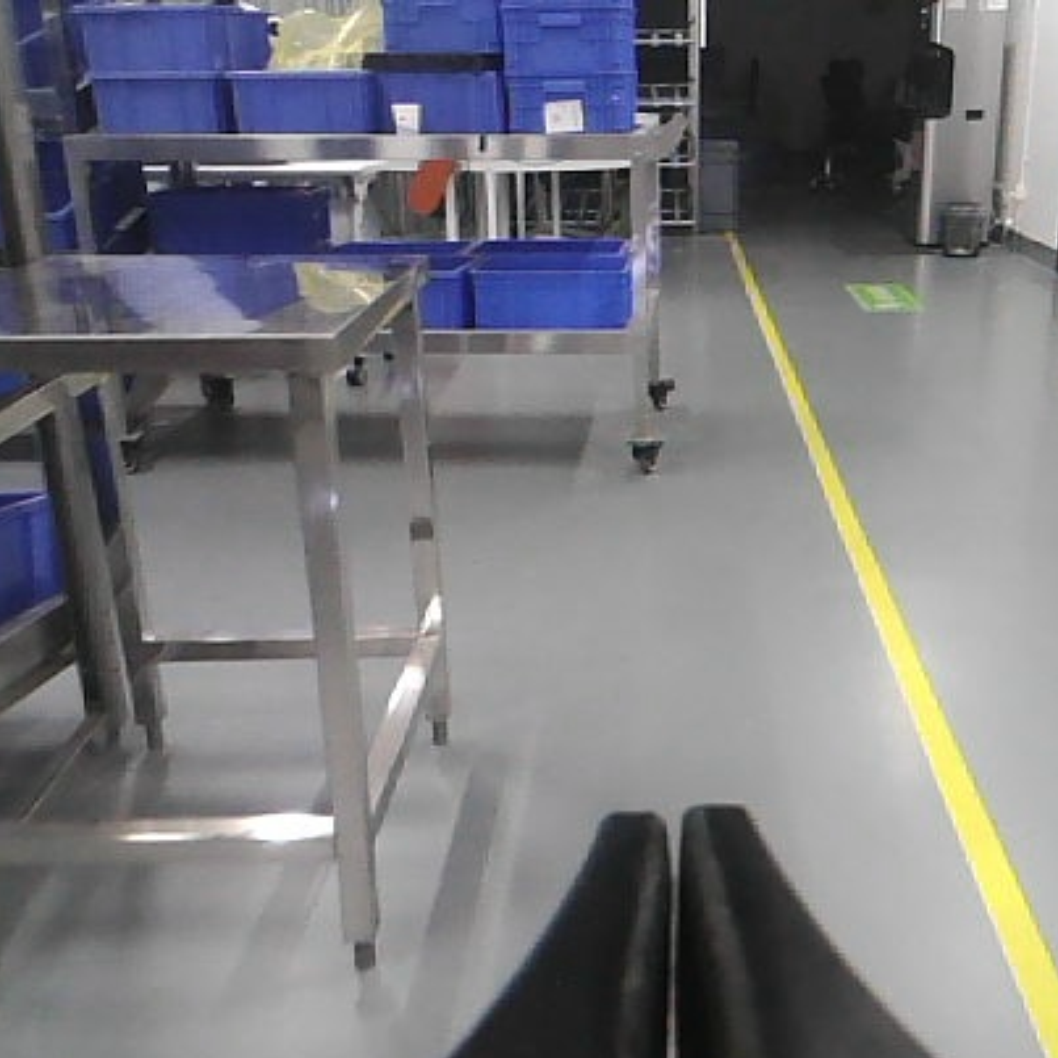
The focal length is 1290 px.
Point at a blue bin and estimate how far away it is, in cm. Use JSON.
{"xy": [311, 103], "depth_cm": 328.5}
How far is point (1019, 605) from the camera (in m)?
2.644
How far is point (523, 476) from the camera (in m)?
3.480
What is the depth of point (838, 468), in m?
3.562
